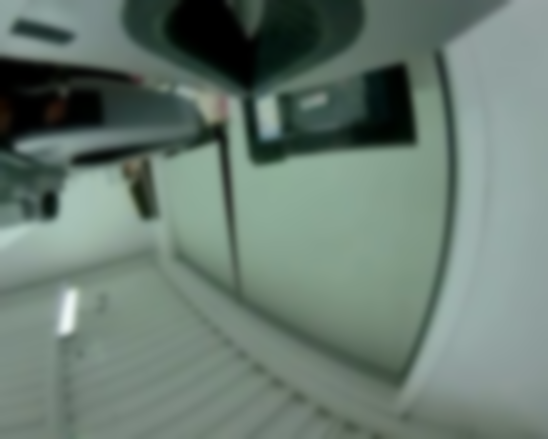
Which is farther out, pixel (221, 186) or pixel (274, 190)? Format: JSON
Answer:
{"value": "pixel (221, 186)"}
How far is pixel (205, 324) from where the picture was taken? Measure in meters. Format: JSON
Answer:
{"value_m": 2.41}
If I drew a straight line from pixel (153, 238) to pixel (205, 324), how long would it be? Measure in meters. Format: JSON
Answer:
{"value_m": 2.65}
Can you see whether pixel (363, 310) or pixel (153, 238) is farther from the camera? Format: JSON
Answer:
{"value": "pixel (153, 238)"}
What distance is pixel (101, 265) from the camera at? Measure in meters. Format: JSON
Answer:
{"value_m": 3.33}
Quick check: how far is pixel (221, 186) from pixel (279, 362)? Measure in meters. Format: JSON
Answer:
{"value_m": 1.83}
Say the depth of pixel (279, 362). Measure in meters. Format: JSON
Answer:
{"value_m": 1.67}
